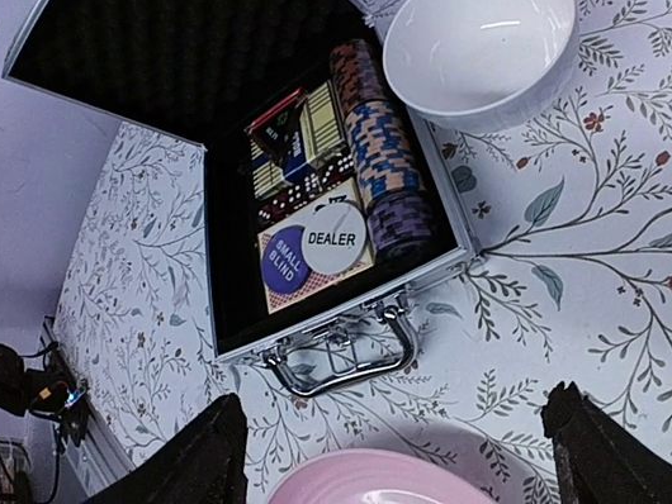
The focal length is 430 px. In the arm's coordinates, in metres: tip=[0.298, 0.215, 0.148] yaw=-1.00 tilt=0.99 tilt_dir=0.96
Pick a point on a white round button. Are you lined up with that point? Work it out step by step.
White round button: at (334, 237)
Spot straight below the gripper: (532, 394)
Error right in the picture ≈ -0.104 m
Error up in the picture ≈ 0.100 m
Picture right, in the arm's axes = (cos(yaw), sin(yaw)) = (cos(-1.00), sin(-1.00)) = (0.540, -0.841)
Picture up, in the arm's axes = (-sin(yaw), cos(yaw)) = (0.841, 0.540)
Move = error right × picture right + error up × picture up = -0.104 × (0.540, -0.841) + 0.100 × (0.841, 0.540) = (0.028, 0.141) m
Target = tip + move = (0.298, 0.215) + (0.028, 0.141) = (0.326, 0.356) m
Distance to move = √(0.028² + 0.141²) = 0.144 m
Lined up (within 0.02 m)? 0.144 ≥ 0.02, so no
